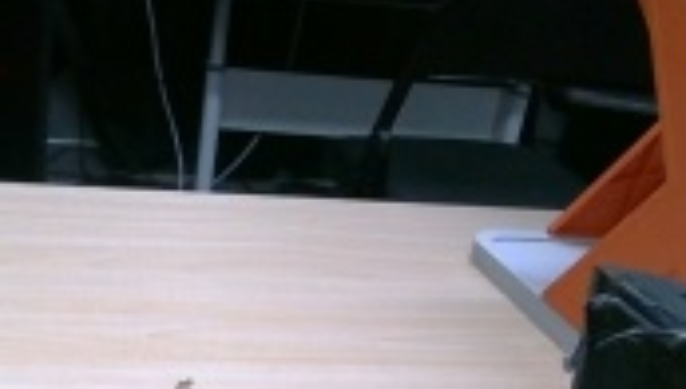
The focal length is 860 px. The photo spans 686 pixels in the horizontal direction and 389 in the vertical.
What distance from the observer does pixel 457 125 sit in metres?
2.01

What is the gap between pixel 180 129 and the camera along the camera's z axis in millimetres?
2184

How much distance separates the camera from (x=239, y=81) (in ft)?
6.78

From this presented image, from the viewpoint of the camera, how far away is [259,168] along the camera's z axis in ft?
7.57

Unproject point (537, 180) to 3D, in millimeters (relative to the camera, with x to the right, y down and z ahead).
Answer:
(291, -18, 1421)

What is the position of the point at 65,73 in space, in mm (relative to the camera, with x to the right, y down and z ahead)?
(-726, -320, 2200)

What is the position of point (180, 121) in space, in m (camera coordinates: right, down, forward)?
(-0.417, -0.187, 2.184)

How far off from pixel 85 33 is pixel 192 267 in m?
1.88

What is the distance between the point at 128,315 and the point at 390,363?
111 mm

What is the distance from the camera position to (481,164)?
1.47 metres

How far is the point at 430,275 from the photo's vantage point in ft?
1.49

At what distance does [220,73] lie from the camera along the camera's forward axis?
204.0 cm

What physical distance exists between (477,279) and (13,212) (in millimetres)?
246

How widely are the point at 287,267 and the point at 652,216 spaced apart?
0.17 meters

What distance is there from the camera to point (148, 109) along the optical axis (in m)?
2.19

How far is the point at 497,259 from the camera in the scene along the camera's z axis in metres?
0.46
